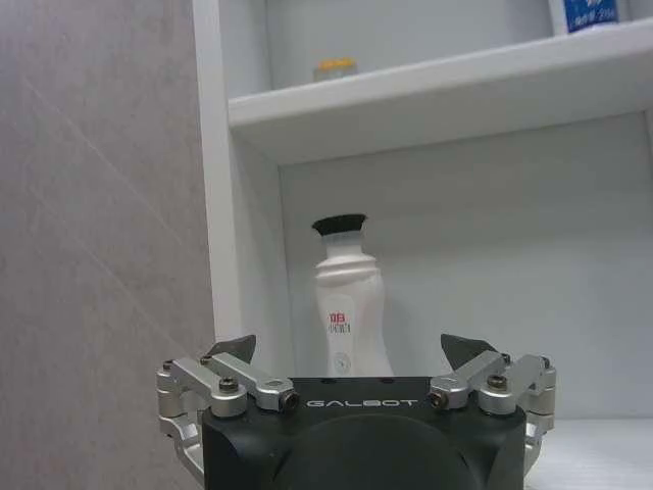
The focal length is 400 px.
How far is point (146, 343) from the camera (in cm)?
35.1
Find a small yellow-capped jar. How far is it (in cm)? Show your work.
Pixel: (334, 69)
Edges: (313, 72), (355, 64)
Size in the image = √((355 - 313)² + (72 - 64)²) = 43 px
Real size ≈ 3.1 cm
Depth = focal length · real size / size in the image = 400 · 3.1 / 43 = 28.8 cm
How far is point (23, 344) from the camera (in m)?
0.38
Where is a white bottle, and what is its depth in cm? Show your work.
Pixel: (352, 301)
Edges: (316, 300), (384, 293)
Size in the image = √((384 - 316)² + (300 - 293)²) = 68 px
Real size ≈ 4.1 cm
Depth = focal length · real size / size in the image = 400 · 4.1 / 68 = 24.1 cm
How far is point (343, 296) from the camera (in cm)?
23.3
